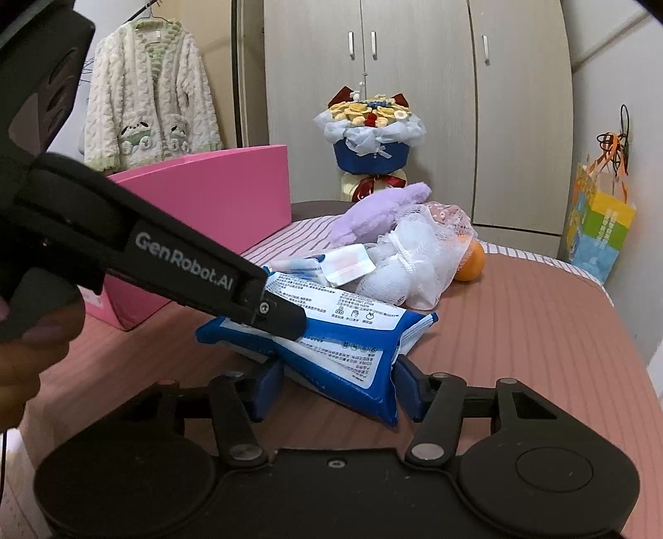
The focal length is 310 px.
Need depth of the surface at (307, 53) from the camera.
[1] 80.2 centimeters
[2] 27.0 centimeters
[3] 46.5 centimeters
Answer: 1
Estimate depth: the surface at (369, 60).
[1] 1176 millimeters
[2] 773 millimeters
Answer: 2
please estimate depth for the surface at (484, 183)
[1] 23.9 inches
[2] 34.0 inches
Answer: 2
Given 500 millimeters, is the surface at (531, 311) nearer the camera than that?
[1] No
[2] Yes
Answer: 2
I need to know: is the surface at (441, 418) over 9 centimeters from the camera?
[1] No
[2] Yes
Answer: 1
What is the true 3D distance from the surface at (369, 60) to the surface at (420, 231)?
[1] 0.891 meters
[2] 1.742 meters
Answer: 1
